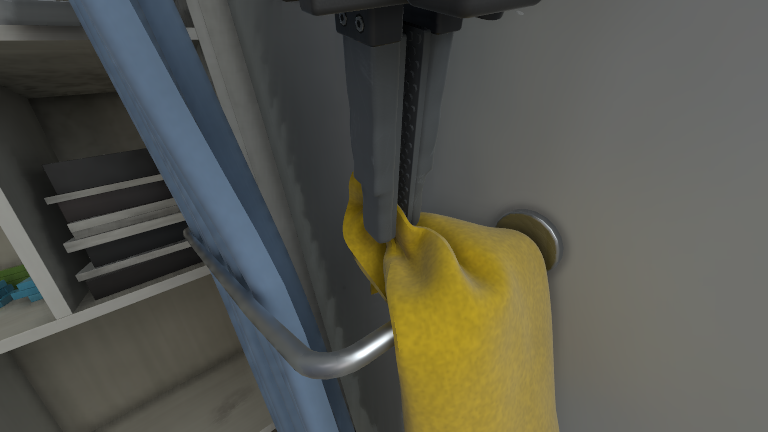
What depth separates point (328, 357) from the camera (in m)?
0.12

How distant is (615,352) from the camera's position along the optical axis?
0.555 ft

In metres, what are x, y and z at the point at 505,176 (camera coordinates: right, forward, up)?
(0.078, 0.189, 0.025)

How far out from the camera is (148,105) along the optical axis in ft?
0.47

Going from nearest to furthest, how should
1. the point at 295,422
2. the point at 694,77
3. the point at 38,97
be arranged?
the point at 694,77
the point at 295,422
the point at 38,97

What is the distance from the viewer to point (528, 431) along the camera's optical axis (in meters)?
0.14

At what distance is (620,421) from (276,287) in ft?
0.75

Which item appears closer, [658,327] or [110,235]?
[658,327]

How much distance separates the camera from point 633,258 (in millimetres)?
147

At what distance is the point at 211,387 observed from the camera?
0.77 meters

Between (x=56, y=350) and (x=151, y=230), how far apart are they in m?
0.45

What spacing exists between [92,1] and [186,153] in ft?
0.22

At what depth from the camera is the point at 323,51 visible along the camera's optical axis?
313 mm

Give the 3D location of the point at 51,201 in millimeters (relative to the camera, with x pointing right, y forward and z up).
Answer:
(-519, 461, 23)

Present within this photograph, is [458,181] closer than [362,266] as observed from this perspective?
No

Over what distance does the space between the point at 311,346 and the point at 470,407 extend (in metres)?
0.20

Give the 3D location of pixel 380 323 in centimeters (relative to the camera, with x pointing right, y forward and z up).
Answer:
(-0.5, 42.3, -15.4)

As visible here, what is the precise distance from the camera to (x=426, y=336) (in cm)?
12.2

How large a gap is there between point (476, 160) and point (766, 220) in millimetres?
128

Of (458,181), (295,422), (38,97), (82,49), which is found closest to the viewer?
(458,181)

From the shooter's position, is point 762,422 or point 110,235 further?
point 110,235

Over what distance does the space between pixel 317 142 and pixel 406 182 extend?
0.28 metres

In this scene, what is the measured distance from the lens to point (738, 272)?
0.392 ft
